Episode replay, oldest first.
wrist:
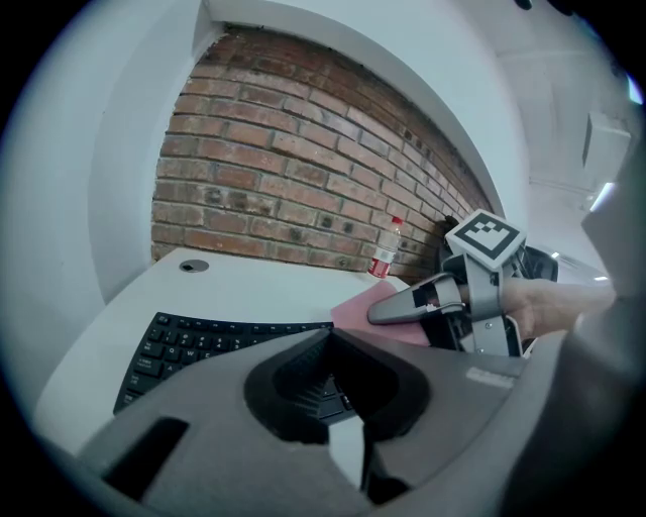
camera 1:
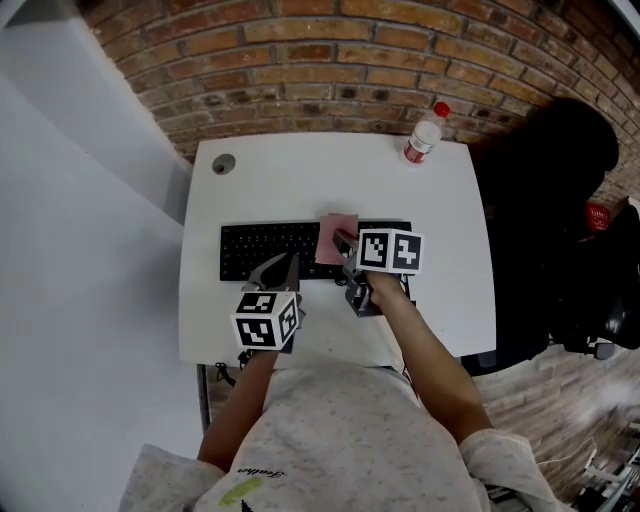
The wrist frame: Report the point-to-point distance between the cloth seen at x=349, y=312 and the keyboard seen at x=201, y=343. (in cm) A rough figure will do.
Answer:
18
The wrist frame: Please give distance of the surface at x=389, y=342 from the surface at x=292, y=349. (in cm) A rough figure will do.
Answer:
6
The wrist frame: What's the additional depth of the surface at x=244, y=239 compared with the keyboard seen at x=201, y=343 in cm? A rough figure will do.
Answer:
28
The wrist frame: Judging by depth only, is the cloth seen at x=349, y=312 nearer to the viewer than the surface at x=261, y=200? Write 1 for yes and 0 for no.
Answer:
1
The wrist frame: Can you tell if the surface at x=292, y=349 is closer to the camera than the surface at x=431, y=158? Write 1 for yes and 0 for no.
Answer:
1
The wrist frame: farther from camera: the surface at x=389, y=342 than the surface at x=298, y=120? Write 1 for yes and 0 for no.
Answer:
0
